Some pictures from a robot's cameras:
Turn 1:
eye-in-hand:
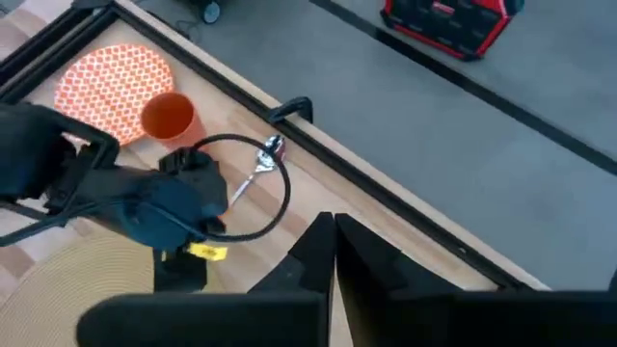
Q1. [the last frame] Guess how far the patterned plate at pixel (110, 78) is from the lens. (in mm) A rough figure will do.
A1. 578 mm

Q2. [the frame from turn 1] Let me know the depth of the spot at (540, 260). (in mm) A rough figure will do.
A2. 1275 mm

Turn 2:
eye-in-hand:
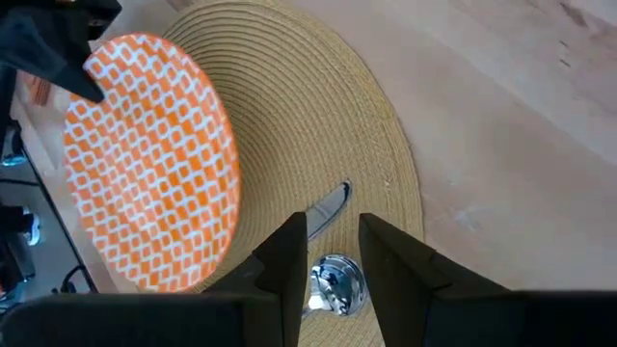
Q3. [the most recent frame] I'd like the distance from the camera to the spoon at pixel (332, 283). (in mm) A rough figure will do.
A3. 208 mm

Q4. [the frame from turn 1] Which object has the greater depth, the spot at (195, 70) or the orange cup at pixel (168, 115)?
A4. the spot at (195, 70)

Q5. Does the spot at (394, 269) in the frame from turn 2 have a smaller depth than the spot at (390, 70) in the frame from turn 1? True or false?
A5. true

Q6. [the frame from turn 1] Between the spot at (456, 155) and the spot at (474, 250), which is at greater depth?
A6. the spot at (456, 155)

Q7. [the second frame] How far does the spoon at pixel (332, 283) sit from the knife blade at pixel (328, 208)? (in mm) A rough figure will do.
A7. 51 mm

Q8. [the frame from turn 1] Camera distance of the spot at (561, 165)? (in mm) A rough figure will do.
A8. 1403 mm

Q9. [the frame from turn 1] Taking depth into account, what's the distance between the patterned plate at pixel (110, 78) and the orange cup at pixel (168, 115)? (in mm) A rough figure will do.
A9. 199 mm

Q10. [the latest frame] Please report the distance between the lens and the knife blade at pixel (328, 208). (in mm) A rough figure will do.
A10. 226 mm

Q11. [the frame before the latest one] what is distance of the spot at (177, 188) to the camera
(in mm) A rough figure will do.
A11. 262 mm

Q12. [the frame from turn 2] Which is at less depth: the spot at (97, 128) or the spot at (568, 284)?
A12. the spot at (568, 284)

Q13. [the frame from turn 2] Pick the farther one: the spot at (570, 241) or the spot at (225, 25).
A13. the spot at (225, 25)

